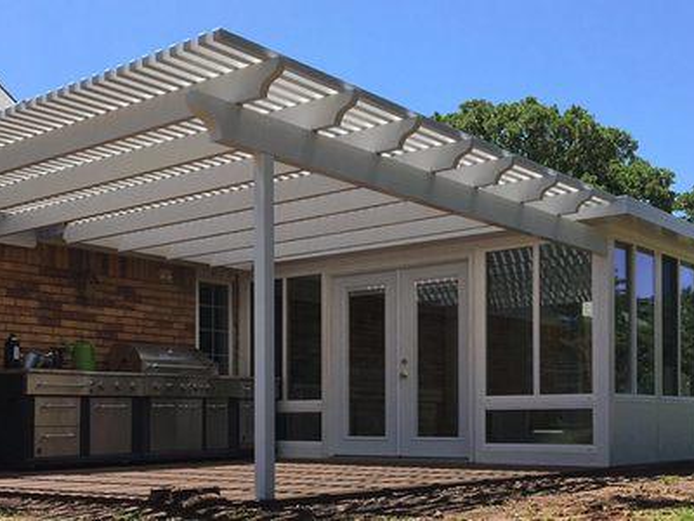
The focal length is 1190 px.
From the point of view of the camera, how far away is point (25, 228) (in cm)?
1110

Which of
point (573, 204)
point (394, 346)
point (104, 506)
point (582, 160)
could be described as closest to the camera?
point (104, 506)

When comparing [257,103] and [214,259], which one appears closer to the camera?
[257,103]

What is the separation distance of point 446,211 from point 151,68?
3283 mm

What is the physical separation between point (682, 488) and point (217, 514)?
12.5 feet

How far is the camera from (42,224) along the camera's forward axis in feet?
36.2

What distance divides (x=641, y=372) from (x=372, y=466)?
286cm

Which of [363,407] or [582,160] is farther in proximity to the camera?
[582,160]

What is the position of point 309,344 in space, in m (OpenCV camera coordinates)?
(-0.43, 0.98, 13.89)

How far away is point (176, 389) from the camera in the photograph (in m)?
12.7

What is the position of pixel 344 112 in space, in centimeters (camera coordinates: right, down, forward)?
(-2, -96, 770)

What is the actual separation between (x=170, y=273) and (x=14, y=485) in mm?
5123

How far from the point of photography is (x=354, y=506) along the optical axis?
7268 millimetres

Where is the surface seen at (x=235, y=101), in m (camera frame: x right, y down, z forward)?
(-0.70, -0.99, 7.41)

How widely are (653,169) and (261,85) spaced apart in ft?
76.1

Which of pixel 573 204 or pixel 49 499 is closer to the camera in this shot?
pixel 49 499

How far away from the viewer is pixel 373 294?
13302 mm

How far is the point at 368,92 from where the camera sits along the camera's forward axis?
764 cm

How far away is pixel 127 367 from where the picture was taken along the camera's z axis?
1255 centimetres

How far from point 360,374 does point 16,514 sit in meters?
6.73

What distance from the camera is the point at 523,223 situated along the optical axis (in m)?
10.5

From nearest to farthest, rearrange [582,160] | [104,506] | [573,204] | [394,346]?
[104,506] → [573,204] → [394,346] → [582,160]

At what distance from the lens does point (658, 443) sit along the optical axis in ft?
40.1
